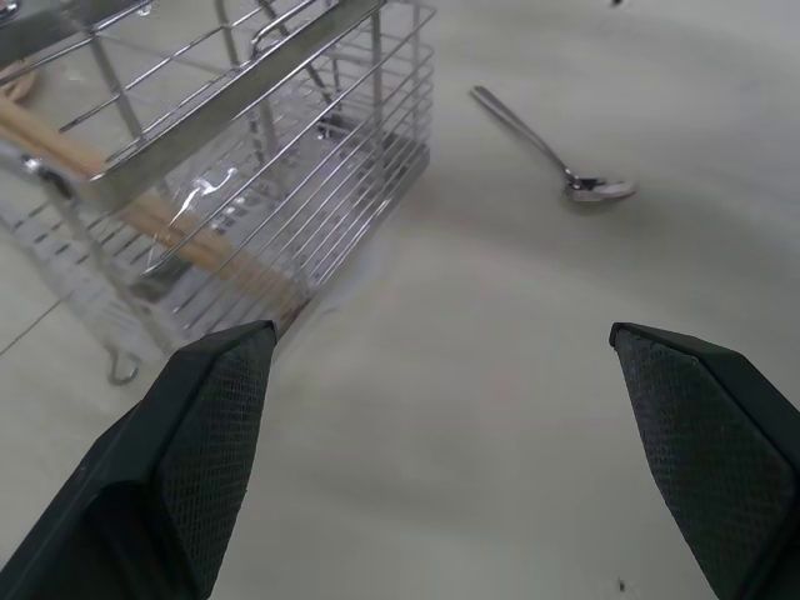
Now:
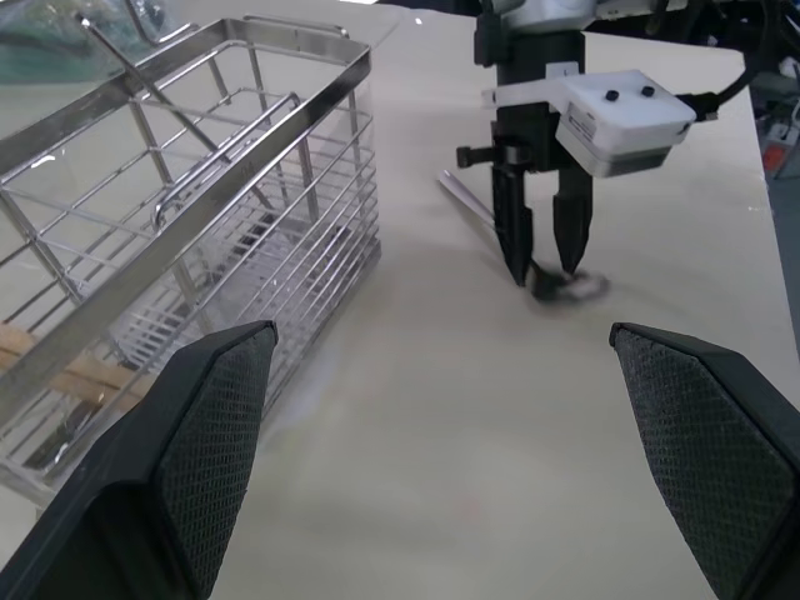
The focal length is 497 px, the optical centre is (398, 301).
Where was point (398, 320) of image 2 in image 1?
[442, 223]
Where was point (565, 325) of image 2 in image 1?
[604, 240]
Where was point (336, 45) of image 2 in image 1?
out of view
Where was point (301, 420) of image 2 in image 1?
[347, 301]
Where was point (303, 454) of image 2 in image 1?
[348, 329]
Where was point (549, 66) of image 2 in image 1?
out of view
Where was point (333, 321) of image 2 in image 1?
[380, 220]
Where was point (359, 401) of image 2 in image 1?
[402, 289]
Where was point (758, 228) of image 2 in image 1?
out of view
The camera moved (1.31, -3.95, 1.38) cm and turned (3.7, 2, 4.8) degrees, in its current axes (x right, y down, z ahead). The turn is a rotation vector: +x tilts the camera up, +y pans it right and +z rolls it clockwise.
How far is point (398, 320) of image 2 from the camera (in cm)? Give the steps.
Match in image 1: (442, 223)
Lens distortion: small
With the camera's turn undone = (442, 223) rotated by (-3.7, -2, -4.8) degrees = (419, 253)
Disparity in y = 253 - 320 = -67 px
Pixels from centre = 253 - 301 = -48 px
Depth = (focal length × move down - pixels from centre × move ahead) / disparity = (497 × (-3.95) - (-48) × 1.38) / (-67) = (-1963.15 - (-66.24)) / (-67) = -1896.91 / (-67) = 28.3 cm
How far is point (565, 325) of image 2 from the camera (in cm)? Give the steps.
Match in image 1: (604, 240)
Lens distortion: small
With the camera's turn undone = (604, 240) rotated by (-3.7, -2, -4.8) degrees = (578, 257)
Disparity in y = 257 - 325 = -68 px
Pixels from centre = 257 - 301 = -44 px
Depth = (focal length × move down - pixels from centre × move ahead) / disparity = (497 × (-3.95) - (-44) × 1.38) / (-68) = (-1963.15 - (-60.72)) / (-68) = -1902.43 / (-68) = 28.0 cm
